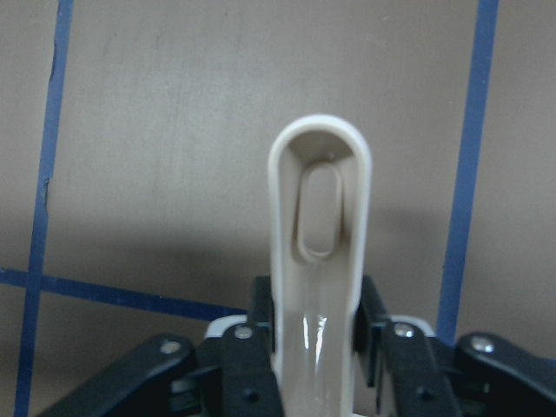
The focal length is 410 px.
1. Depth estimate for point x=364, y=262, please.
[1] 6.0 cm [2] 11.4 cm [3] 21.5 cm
[3]
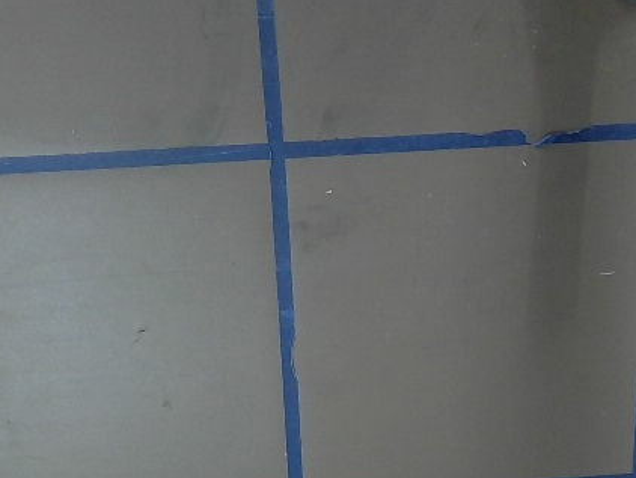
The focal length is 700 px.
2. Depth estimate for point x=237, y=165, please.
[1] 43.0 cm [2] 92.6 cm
[1]
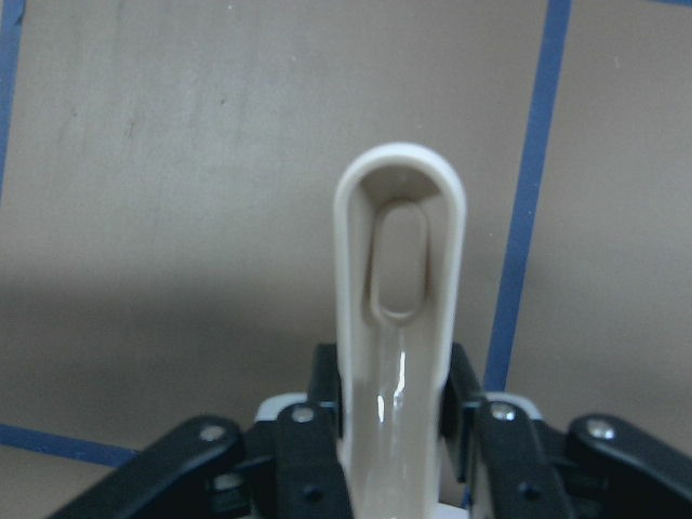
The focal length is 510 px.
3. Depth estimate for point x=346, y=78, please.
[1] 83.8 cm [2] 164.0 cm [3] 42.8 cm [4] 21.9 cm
[4]
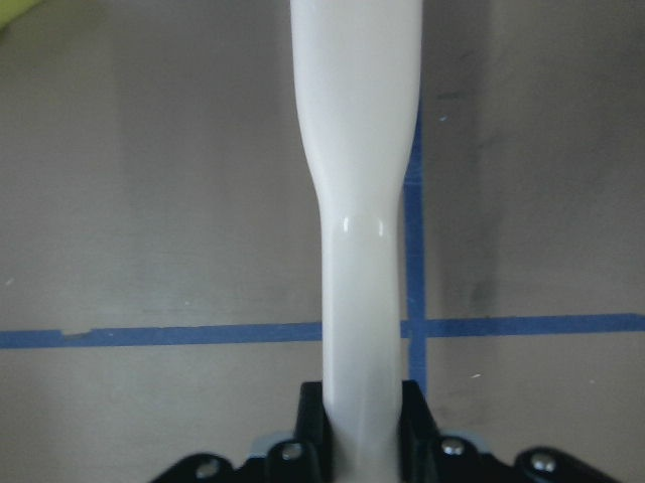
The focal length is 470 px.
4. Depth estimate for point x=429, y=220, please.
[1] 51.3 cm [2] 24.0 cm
[2]
